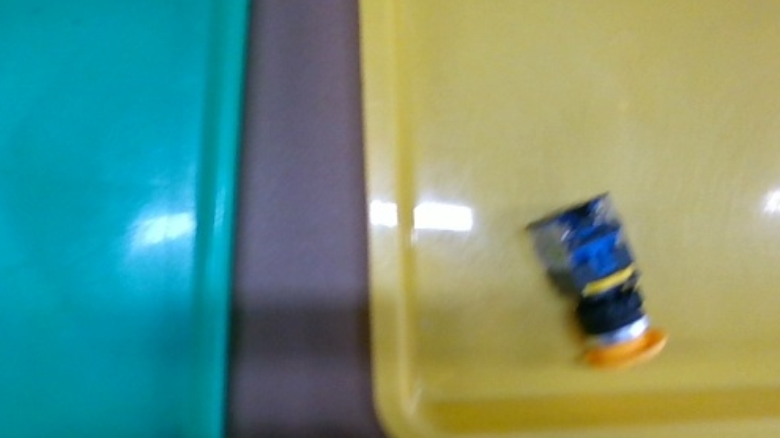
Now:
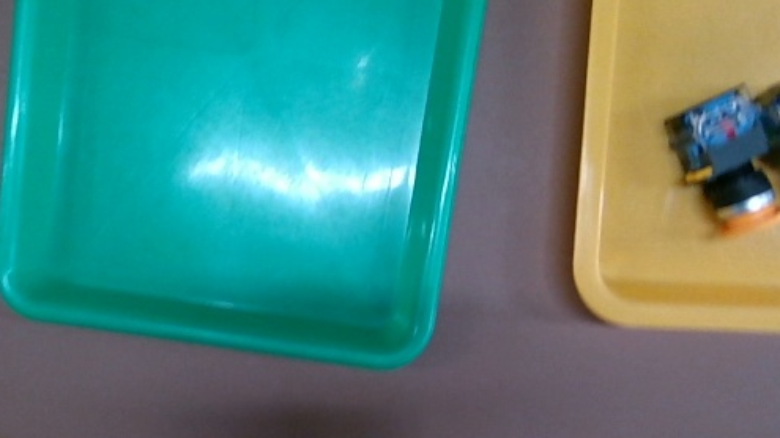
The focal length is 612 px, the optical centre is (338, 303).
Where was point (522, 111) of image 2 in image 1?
[314, 217]
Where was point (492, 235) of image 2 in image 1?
[291, 364]
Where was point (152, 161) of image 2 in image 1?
out of view
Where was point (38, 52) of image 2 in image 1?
out of view
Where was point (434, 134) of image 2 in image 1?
[206, 254]
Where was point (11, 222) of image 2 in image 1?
out of view
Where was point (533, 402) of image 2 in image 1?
out of view
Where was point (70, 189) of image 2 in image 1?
out of view
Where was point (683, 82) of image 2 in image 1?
[500, 173]
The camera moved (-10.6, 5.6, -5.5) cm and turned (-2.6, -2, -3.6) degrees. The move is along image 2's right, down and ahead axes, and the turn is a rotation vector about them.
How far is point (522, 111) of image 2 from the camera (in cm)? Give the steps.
Match in image 1: (314, 217)
Lens distortion: small
Without the rotation = (314, 217) rotated by (2.6, 2, 3.6) degrees = (342, 188)
Shift in x = 342 − 522 = -180 px
Pixels from centre = 342 − 338 = 4 px
Depth = (focal length × move right − pixels from centre × move ahead) / shift = (612 × (-10.6) − 4 × (-5.5)) / (-180) = (-6487.2 − (-22)) / (-180) = -6465.2 / (-180) = 35.9 cm
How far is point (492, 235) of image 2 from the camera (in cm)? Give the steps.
Match in image 1: (291, 364)
Lens distortion: small
Without the rotation = (291, 364) rotated by (2.6, 2, 3.6) degrees = (310, 334)
Shift in x = 310 − 492 = -182 px
Pixels from centre = 310 − 338 = -28 px
Depth = (focal length × move right − pixels from centre × move ahead) / shift = (612 × (-10.6) − (-28) × (-5.5)) / (-182) = (-6487.2 − 154) / (-182) = -6641.2 / (-182) = 36.5 cm
